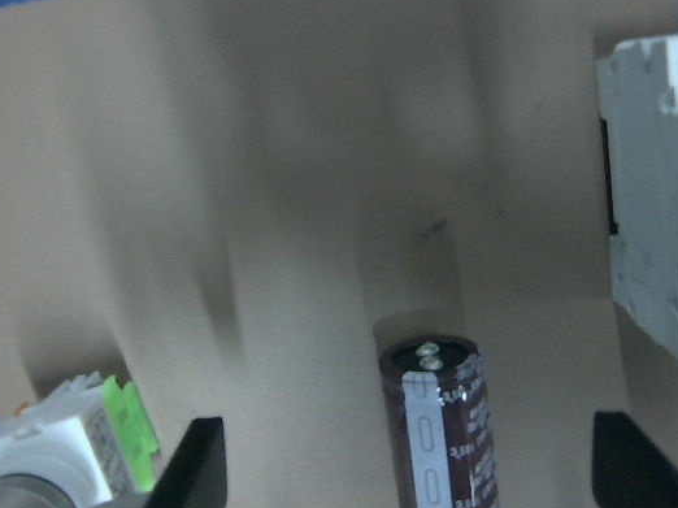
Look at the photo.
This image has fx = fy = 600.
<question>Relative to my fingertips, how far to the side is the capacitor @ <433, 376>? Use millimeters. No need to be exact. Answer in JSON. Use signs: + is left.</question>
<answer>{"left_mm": -8}</answer>
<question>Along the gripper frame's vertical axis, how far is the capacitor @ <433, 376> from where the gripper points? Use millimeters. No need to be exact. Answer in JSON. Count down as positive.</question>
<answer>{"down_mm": -14}</answer>
